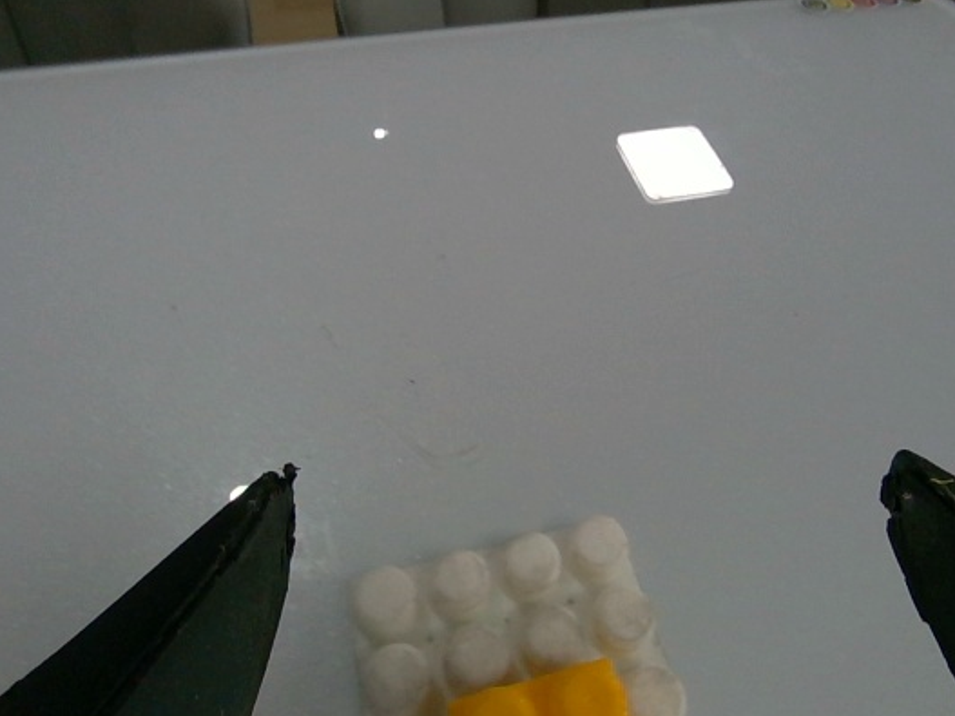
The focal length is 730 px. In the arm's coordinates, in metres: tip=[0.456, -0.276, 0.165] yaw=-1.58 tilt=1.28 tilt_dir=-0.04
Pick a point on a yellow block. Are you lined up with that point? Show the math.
Yellow block: at (540, 706)
Going straight down, the gripper lands: below the image
Offset right in the image ≈ 0.026 m
Offset up in the image ≈ 0.016 m
Image right, in the arm's axes = (cos(yaw), sin(yaw)) = (cos(-1.58), sin(-1.58)) = (-0.009, -1.000)
Image up, in the arm's axes = (-sin(yaw), cos(yaw)) = (1.000, -0.009)
Move = offset right × image right + offset up × image up = 0.026 × (-0.009, -1.000) + 0.016 × (1.000, -0.009) = (0.016, -0.026) m
New position = tip + move = (0.456, -0.276) + (0.016, -0.026) = (0.472, -0.302) m
Distance to move = √(0.016² + (-0.026)²) = 0.031 m
Lined up (within 0.02 m)? 0.031 ≥ 0.02, so no
